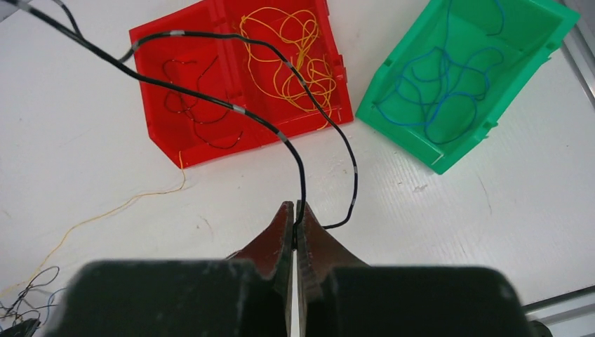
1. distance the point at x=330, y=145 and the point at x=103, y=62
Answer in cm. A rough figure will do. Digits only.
39
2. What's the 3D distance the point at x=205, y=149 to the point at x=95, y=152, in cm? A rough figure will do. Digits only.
22
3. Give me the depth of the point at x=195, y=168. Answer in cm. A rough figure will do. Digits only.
44
